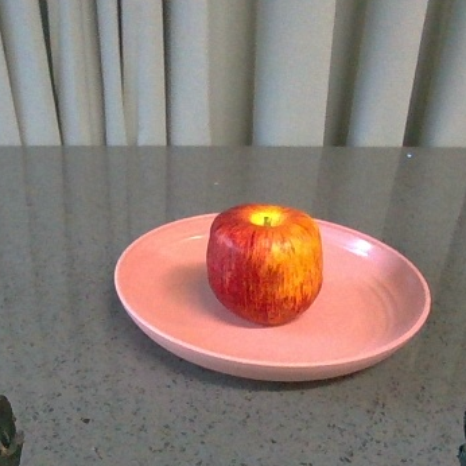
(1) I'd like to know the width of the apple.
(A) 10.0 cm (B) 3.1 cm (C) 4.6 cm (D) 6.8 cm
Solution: (D) 6.8 cm
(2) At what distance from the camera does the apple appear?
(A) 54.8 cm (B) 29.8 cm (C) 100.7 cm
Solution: (B) 29.8 cm
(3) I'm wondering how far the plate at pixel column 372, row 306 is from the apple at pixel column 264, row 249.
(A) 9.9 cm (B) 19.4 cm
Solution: (A) 9.9 cm
